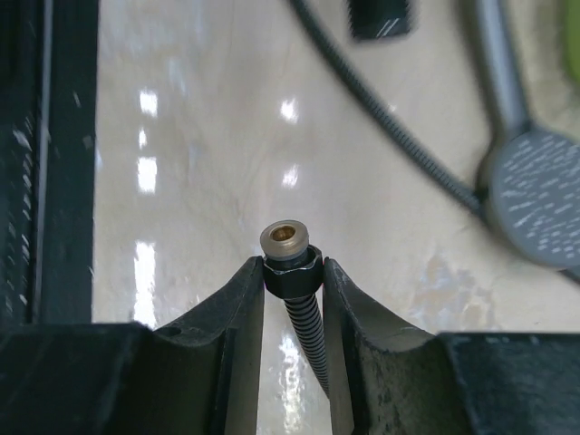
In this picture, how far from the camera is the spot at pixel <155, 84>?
26.8 cm

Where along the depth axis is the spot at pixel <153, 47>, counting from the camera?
27.0 cm

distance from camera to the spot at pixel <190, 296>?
26.1 cm

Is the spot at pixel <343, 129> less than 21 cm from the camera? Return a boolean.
false

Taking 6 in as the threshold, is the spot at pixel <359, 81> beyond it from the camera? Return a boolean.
true

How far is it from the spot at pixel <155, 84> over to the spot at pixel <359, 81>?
15.9 cm

